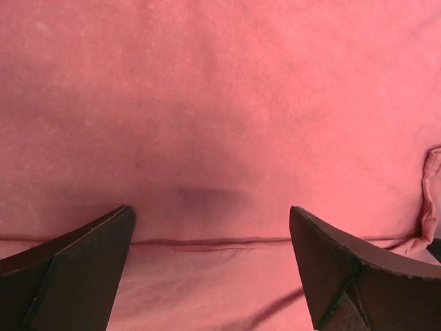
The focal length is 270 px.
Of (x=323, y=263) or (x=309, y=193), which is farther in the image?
(x=309, y=193)

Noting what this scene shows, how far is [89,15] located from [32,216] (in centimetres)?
9.8

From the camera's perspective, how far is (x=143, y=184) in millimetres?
150

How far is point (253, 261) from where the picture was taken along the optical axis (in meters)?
0.20

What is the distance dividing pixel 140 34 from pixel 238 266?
0.520 feet

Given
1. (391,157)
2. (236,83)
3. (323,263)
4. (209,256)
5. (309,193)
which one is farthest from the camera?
(391,157)

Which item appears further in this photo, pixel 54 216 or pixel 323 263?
pixel 54 216

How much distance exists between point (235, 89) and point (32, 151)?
0.356 ft

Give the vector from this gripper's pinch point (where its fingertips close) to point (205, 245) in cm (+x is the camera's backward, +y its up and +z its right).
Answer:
(-2.9, -2.7, -0.5)

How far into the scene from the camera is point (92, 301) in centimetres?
10.0

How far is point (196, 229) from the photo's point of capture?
0.17 meters

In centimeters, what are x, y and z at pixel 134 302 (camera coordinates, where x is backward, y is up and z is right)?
(-16.6, -8.4, -5.7)

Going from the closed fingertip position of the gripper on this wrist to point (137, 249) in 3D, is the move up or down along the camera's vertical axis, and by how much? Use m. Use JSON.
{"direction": "down", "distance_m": 0.024}

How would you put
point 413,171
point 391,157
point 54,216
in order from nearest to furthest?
point 54,216 < point 391,157 < point 413,171

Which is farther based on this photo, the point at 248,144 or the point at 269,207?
the point at 269,207

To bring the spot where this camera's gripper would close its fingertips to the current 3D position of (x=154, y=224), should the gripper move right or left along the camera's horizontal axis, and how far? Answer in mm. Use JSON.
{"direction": "left", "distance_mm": 34}

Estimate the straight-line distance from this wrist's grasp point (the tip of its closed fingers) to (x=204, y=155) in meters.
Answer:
0.03

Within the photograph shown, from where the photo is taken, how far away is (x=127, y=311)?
0.542 ft

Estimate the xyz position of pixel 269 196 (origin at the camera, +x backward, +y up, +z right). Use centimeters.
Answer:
(-18.9, -2.0, 3.1)

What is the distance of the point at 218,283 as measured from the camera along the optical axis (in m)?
0.19

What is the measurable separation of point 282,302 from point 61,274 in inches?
7.49

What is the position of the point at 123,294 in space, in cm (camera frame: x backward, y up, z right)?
(-16.1, -7.6, -6.1)

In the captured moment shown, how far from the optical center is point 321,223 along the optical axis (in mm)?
113

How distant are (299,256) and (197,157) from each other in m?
0.08

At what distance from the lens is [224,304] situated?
19.8 centimetres

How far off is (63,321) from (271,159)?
0.456ft

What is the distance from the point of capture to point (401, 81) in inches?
8.55
